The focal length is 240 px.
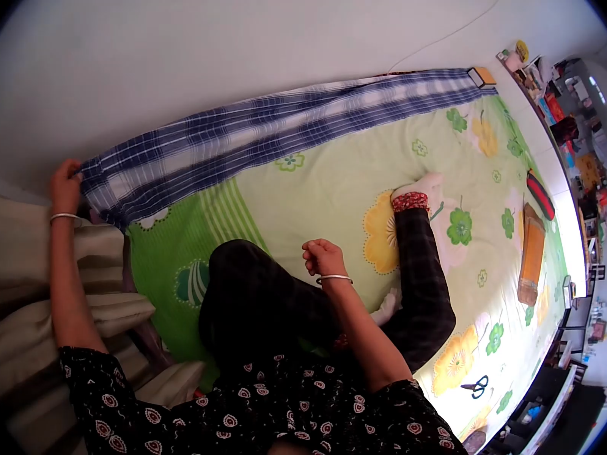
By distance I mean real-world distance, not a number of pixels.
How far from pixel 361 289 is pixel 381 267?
0.277 ft

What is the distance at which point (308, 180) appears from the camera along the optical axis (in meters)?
0.613

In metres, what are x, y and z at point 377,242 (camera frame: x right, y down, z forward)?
(0.208, 0.043, 0.637)

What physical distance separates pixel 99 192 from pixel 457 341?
109.6 cm

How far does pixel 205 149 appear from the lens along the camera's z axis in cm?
46.2

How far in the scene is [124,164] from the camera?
1.082ft

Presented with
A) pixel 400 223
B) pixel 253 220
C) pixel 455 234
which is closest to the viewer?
pixel 253 220

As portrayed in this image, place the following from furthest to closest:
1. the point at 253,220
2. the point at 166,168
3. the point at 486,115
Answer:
the point at 486,115 > the point at 253,220 > the point at 166,168

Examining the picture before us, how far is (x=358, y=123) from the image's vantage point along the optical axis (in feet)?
2.265

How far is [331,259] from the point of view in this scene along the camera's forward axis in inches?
16.55

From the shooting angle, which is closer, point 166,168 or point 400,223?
point 166,168

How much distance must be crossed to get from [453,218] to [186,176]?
0.836 m

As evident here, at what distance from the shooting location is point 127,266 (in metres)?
0.441

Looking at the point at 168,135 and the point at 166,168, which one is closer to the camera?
the point at 168,135

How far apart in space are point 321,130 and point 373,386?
25.89 inches

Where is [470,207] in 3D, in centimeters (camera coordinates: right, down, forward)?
(64.9, -7.8, 74.0)

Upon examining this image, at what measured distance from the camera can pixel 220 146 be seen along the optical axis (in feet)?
1.584

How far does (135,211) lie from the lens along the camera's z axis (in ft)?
1.421

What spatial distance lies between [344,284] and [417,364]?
28.3cm

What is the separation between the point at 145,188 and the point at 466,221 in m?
0.993

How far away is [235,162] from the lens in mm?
586

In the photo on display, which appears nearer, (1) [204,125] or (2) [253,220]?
(1) [204,125]

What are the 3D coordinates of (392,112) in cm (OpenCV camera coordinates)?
(32.4, -41.7, 73.7)
